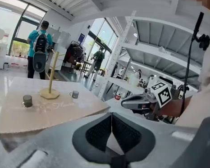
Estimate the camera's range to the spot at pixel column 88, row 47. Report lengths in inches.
Somewhere near 164.7 inches.

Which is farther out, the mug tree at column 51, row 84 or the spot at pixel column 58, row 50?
My answer is the spot at pixel column 58, row 50.

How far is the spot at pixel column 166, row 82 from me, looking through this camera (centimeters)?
I'd say 67.5 centimeters.

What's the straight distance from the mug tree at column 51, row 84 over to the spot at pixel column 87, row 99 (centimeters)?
It comes to 35.0 centimeters.

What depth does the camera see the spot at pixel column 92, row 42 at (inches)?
I'd say 164.6 inches.

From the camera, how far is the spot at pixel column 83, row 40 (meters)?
Around 3.396 meters.

